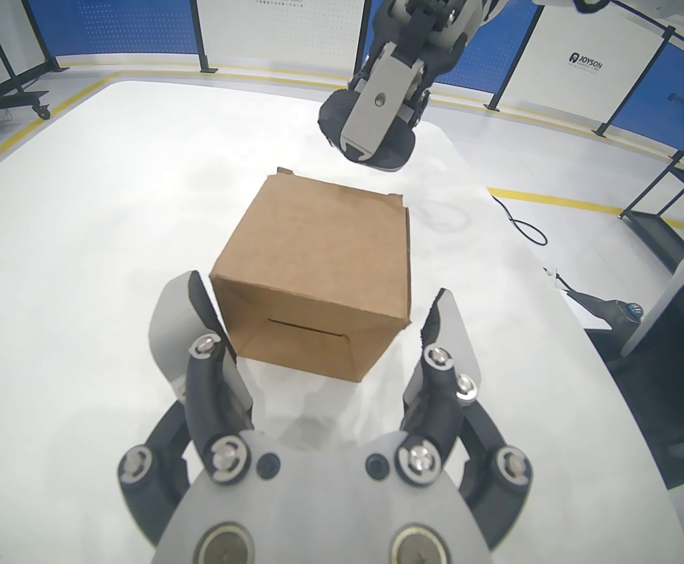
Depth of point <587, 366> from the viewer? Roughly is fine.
193 millimeters
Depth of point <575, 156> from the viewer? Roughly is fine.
2090 millimeters
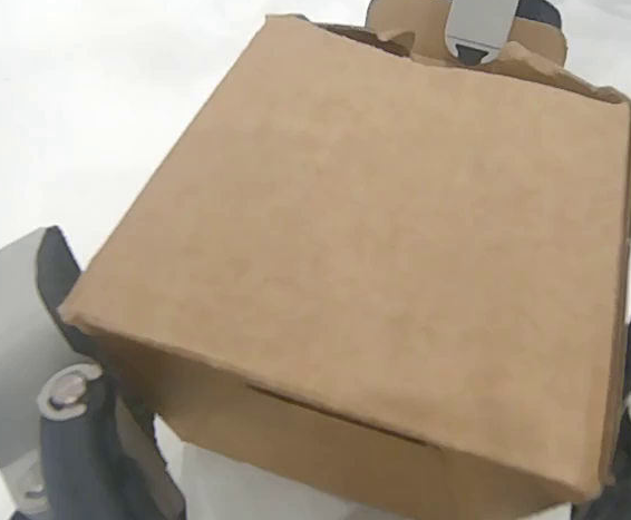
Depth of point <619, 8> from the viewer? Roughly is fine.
250 millimeters
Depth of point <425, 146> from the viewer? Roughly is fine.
95 millimeters
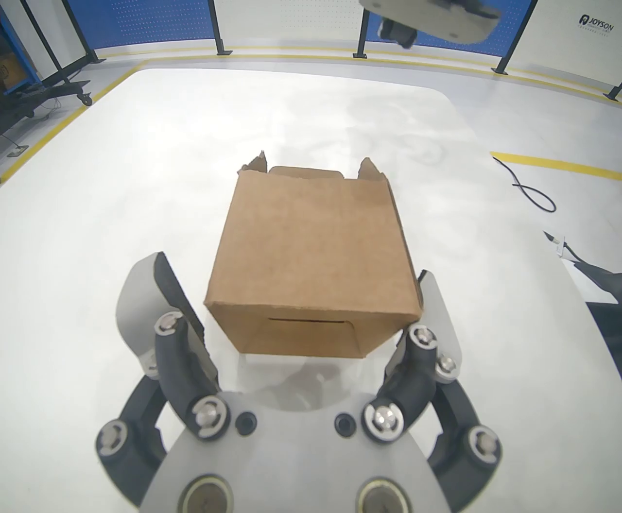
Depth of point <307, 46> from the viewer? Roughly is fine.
2294 millimeters
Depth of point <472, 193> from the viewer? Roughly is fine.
252 millimeters
